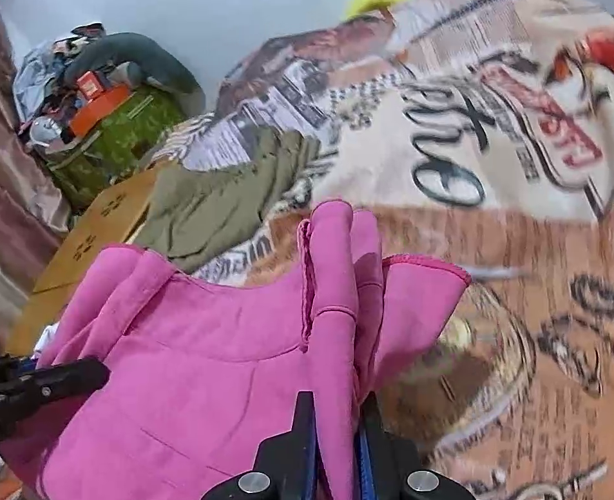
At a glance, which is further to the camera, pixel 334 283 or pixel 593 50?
pixel 593 50

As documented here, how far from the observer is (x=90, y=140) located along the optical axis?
143.6 centimetres

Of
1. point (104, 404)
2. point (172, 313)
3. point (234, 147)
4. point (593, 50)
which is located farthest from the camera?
point (234, 147)

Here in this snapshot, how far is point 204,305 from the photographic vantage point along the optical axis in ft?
0.697

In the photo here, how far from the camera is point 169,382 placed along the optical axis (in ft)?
0.580

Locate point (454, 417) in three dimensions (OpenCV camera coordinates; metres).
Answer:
(0.064, 0.071, 0.153)

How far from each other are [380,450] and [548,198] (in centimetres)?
26.1

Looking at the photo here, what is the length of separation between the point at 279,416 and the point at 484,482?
86 millimetres

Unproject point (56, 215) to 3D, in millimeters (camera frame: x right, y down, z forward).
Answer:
(-1183, -206, 1620)

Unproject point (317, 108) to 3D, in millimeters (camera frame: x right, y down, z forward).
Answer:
(15, -236, 633)

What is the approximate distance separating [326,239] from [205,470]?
101 mm

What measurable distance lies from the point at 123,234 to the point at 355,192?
563 millimetres

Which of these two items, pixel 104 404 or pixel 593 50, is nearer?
pixel 104 404

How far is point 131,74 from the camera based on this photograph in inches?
57.88

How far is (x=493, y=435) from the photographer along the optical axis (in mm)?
141

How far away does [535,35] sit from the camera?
411 millimetres

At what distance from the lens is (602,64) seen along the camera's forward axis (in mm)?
275

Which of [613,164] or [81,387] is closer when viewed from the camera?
[81,387]

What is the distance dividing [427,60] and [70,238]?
879 mm

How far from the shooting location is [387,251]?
0.950ft

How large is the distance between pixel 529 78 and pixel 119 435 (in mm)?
515

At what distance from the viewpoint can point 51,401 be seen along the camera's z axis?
0.166 metres

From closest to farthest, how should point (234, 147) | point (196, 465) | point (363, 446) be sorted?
point (363, 446)
point (196, 465)
point (234, 147)
